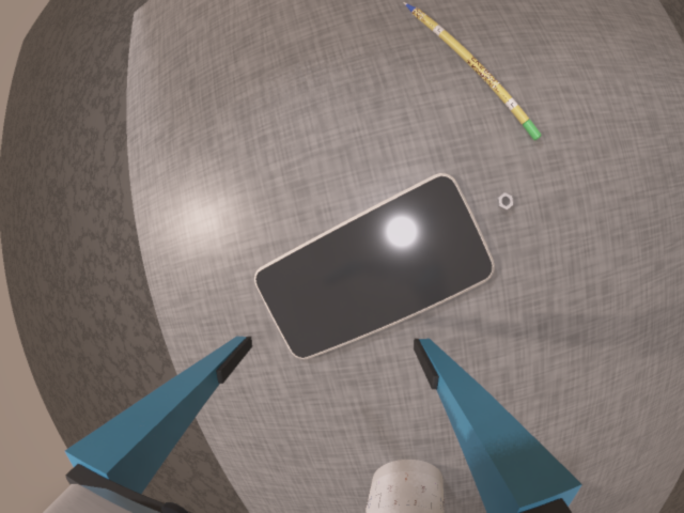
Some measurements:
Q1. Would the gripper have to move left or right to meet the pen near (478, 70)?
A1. right

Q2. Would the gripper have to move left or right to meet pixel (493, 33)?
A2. right

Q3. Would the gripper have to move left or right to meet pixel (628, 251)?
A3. right

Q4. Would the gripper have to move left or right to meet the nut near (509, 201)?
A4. right

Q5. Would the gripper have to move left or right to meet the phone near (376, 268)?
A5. right

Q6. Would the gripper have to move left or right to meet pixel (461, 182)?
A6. right

